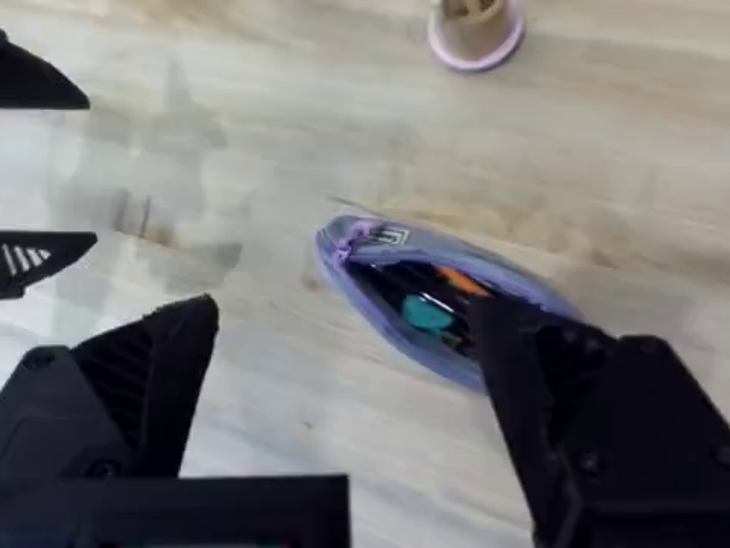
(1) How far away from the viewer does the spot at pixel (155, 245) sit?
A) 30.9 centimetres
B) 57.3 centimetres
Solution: B
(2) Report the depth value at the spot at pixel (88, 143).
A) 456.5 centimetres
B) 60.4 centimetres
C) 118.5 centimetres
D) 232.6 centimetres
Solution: B
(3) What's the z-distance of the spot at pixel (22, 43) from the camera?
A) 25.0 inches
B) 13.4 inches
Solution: A
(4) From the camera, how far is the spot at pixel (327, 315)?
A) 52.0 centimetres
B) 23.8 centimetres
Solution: A
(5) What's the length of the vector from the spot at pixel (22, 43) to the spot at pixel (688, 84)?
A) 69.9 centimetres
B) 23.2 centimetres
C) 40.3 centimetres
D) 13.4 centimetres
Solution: A
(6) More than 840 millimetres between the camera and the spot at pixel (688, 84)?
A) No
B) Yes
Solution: A
